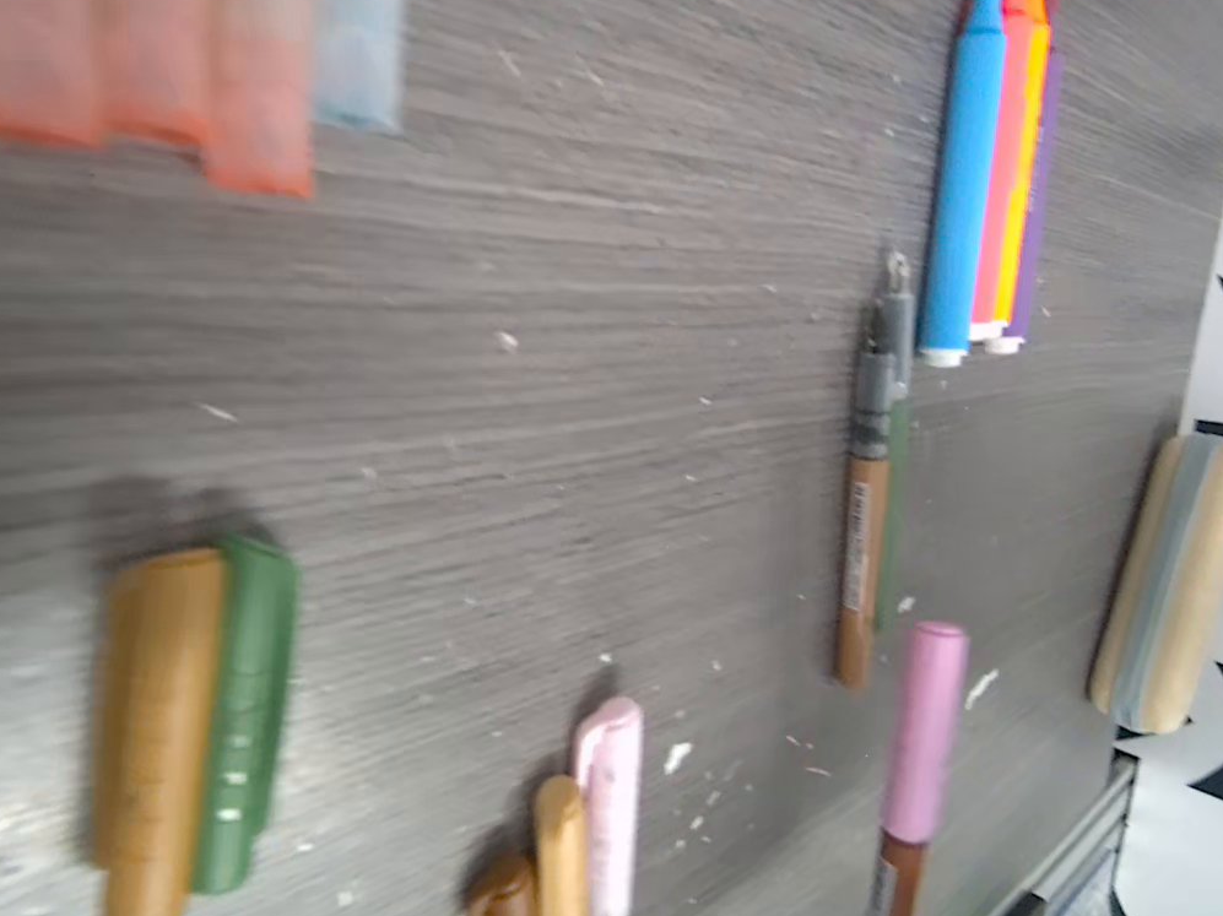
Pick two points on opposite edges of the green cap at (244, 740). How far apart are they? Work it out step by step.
Actual size ≈ 5.9 cm
Edges: (232, 891), (262, 534)
Size in pixels = √((262 - 232)² + (891 - 534)²) = 358 px
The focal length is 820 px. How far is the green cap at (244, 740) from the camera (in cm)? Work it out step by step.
Distance from the camera = focal length × actual size / size in pixels = 820 × 5.9 / 358 = 13.5 cm
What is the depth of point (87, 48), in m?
0.11
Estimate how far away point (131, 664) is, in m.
0.12
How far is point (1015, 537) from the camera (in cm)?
39.3
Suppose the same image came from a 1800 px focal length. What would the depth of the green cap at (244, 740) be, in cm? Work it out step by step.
Distance from the camera = focal length × actual size / size in pixels = 1800 × 5.9 / 358 = 29.7 cm
